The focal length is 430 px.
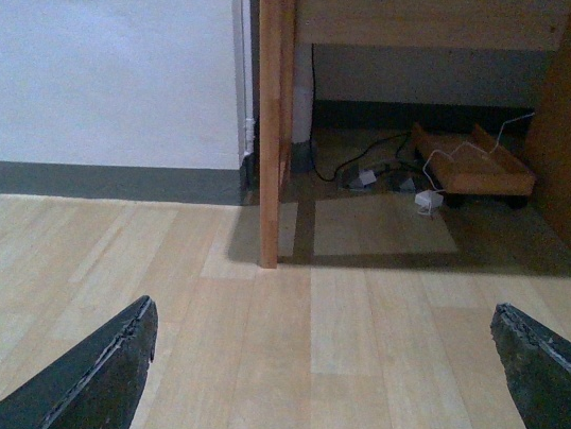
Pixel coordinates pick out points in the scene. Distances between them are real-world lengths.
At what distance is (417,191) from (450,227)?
0.208 m

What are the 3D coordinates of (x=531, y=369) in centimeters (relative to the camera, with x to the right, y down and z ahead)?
(5.0, 3.2, 8.5)

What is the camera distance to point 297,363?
72.5cm

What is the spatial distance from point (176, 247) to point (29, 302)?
324 mm

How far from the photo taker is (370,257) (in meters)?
1.002

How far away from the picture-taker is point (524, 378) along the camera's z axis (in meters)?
0.087

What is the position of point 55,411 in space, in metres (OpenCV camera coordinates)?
(-0.035, 0.030, 0.064)

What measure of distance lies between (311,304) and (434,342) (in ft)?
0.802

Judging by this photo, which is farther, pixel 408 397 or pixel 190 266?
pixel 190 266

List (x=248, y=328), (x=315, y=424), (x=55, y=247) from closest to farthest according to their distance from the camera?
(x=315, y=424)
(x=248, y=328)
(x=55, y=247)

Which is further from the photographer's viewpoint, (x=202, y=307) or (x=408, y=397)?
(x=202, y=307)

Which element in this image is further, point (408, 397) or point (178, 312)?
point (178, 312)

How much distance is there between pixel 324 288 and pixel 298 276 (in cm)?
6.4

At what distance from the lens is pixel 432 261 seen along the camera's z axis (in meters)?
0.992

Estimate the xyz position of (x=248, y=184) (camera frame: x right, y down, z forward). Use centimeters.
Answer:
(-10.9, -9.0, 127.0)

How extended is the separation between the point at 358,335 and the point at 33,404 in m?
0.768

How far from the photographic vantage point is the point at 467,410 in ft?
2.126

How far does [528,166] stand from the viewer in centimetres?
132.1

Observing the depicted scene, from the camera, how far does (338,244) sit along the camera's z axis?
1.042m

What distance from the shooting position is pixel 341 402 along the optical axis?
657 mm

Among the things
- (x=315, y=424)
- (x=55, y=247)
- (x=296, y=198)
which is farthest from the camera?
(x=296, y=198)

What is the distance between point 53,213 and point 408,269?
0.935 metres

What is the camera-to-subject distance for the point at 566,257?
101.9 cm
